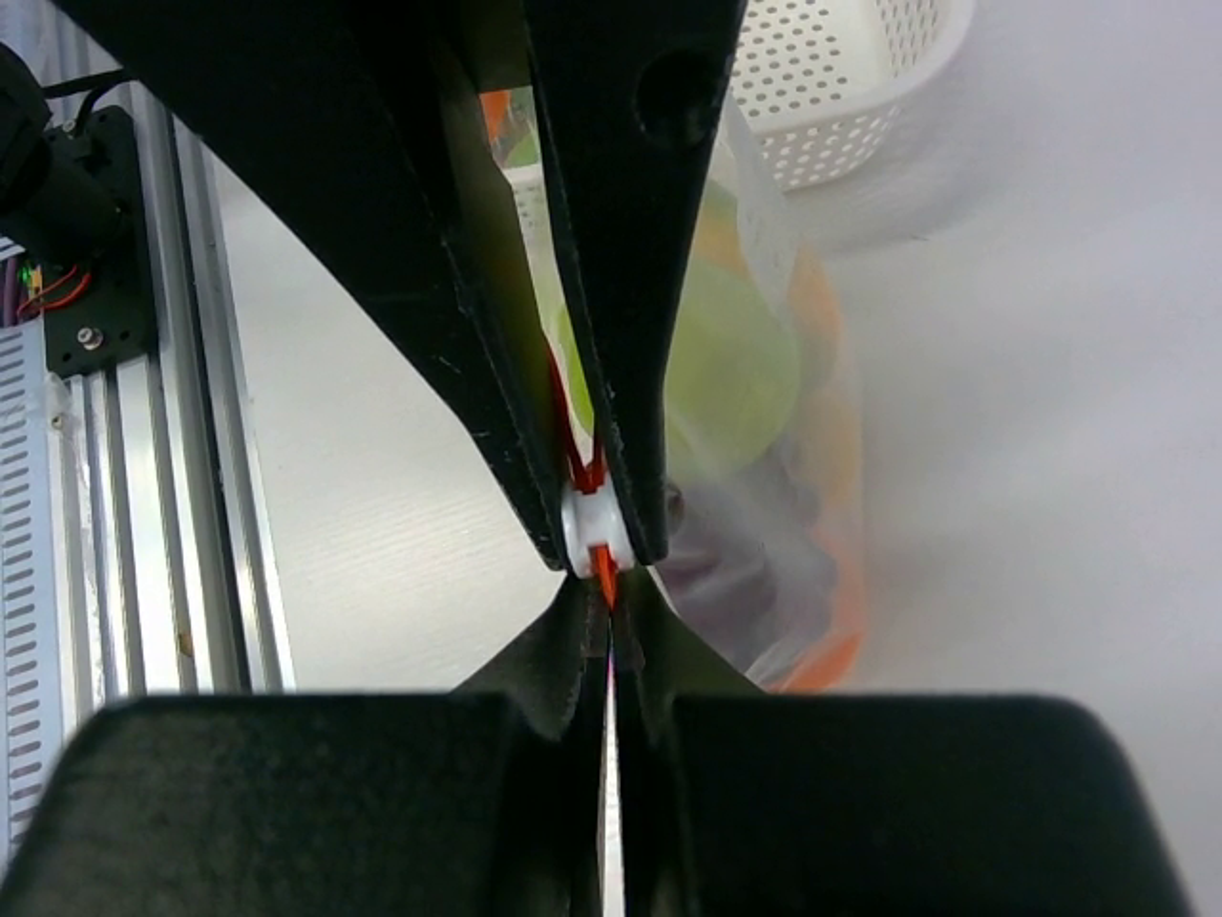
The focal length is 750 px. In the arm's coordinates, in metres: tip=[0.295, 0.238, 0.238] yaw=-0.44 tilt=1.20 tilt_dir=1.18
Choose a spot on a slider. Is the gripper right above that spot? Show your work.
Slider: at (604, 526)
Where the gripper would land: (609, 564)
Gap right in the image: about 0.004 m
Gap up in the image: about -0.001 m
Image right, in the arm's axes = (cos(yaw), sin(yaw)) = (cos(-0.44), sin(-0.44)) = (0.905, -0.426)
Image up, in the arm's axes = (-sin(yaw), cos(yaw)) = (0.426, 0.905)
Move = gap right * image right + gap up * image up = 0.004 * (0.905, -0.426) + (-0.001) * (0.426, 0.905) = (0.003, -0.003) m
Target = tip + move = (0.295, 0.238) + (0.003, -0.003) = (0.298, 0.235) m
Distance to move = sqrt(0.003^2 + (-0.003)^2) = 0.004 m
Lined up (within 0.02 m)? 0.004 < 0.02, so yes
